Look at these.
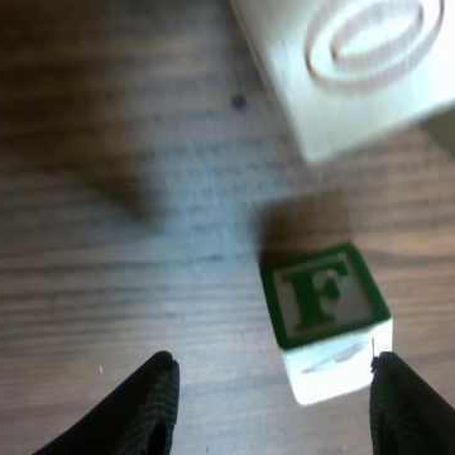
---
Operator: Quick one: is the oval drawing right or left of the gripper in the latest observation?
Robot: right
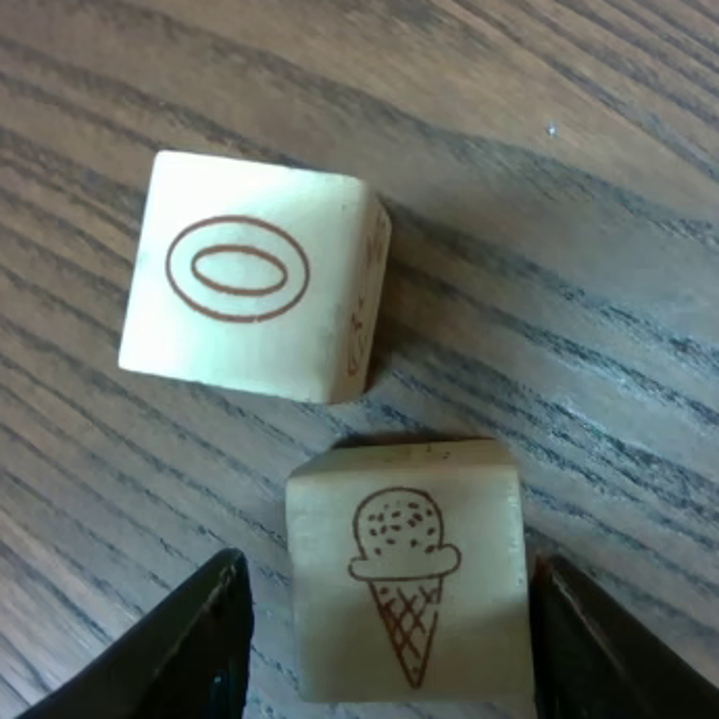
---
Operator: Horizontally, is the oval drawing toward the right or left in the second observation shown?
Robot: left
